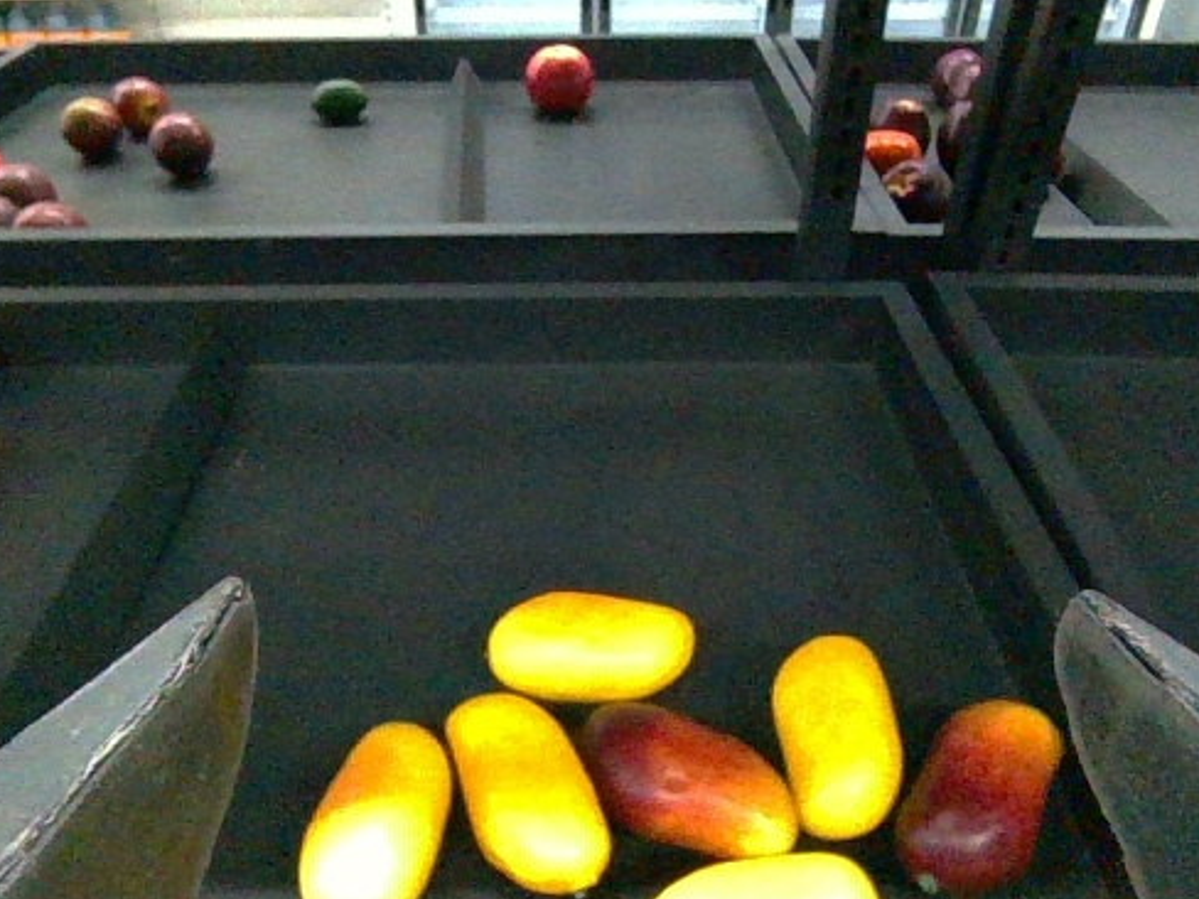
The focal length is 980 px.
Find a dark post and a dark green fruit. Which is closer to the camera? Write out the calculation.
Dark post: pixel (870, 23), depth ≈ 78.6 cm
Dark green fruit: pixel (342, 101), depth ≈ 146.9 cm
Compare the depths: 78.6 < 146.9
Closer: dark post
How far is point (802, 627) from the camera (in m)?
0.641
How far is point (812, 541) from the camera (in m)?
0.715
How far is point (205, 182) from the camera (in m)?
1.287
